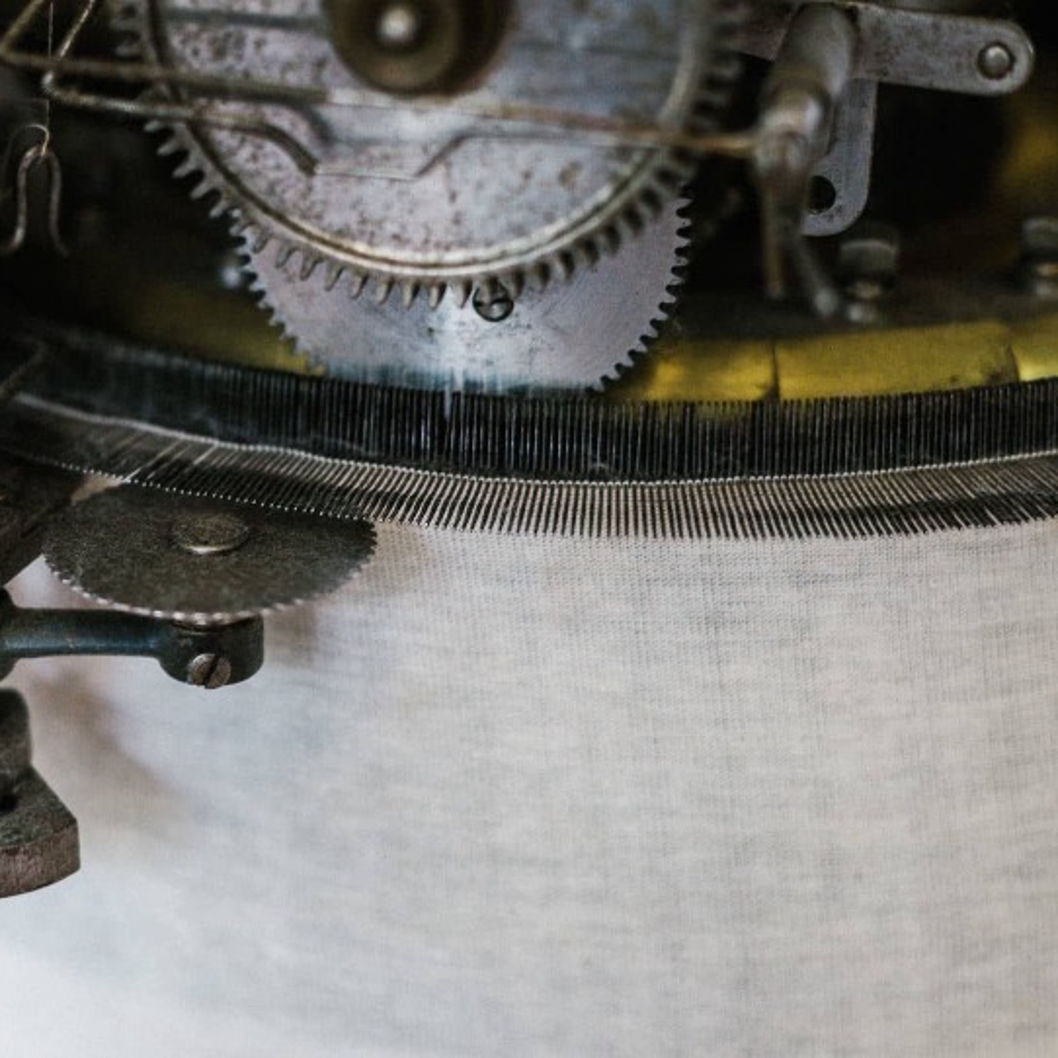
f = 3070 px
camera to the metal gear at pixel (488,325) distance pls
A rough figure will do.

495 millimetres

how far away is the metal bracket at pixel (41,639) from the camera in this shot
A rough figure will do.

487 millimetres

How far is the surface at (207,289) to the metal bracket at pixel (41,639)? A rough figure will do.

82 millimetres

Which one's further back, the surface at (207,289) or the surface at (672,96)?

the surface at (207,289)

Checking: how far is the surface at (766,336) from the metal gear at pixel (488,325)? A rough figure will do.

48 millimetres

What's the depth to the surface at (766,336)? A rough figure will do.

506 millimetres

For this image, determine the depth of the surface at (729,270). A rough figure will do.

538 millimetres

